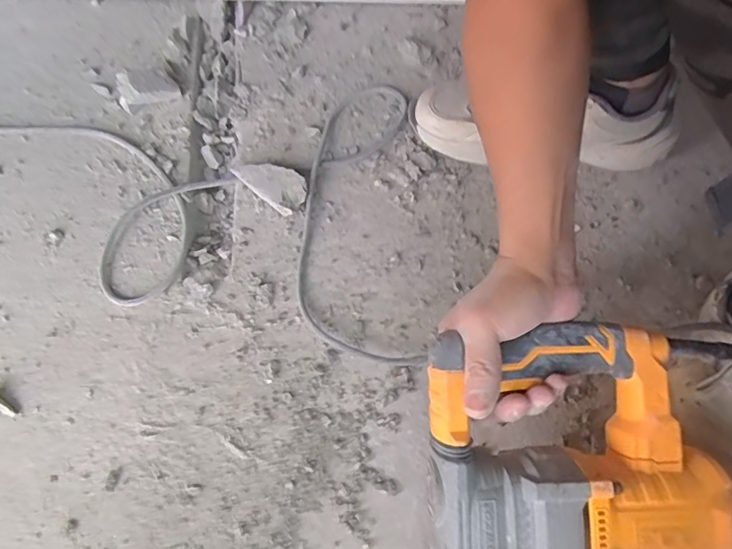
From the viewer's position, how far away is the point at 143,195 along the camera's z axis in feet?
2.001

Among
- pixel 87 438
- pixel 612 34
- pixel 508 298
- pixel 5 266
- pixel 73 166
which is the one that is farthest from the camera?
pixel 73 166

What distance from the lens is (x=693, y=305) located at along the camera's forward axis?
52.9cm

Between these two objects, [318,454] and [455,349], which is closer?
[455,349]

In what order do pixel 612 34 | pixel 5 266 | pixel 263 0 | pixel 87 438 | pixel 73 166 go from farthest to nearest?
1. pixel 263 0
2. pixel 73 166
3. pixel 5 266
4. pixel 87 438
5. pixel 612 34

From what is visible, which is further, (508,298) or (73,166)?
(73,166)

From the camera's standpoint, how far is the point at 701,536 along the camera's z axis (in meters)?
0.342

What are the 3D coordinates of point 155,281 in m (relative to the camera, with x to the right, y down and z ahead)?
(-0.233, 0.008, 0.557)

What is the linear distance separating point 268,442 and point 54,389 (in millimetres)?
232

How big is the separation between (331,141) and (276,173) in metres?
0.084

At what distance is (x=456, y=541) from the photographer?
0.341 m

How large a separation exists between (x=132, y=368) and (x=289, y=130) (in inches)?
13.12

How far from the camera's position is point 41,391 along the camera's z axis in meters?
0.510

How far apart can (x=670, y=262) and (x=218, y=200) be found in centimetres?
52.0

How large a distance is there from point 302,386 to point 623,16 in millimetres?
437

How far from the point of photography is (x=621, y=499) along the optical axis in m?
0.343

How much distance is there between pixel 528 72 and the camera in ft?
1.172

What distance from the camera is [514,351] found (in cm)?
36.3

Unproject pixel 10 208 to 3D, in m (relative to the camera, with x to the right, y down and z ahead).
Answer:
(-0.430, -0.079, 0.607)

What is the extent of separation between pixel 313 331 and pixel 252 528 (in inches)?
7.61

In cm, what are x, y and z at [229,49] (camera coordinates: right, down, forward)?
(-18.8, -30.8, 70.3)

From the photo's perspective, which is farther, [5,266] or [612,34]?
[5,266]

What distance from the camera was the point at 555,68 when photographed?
362mm
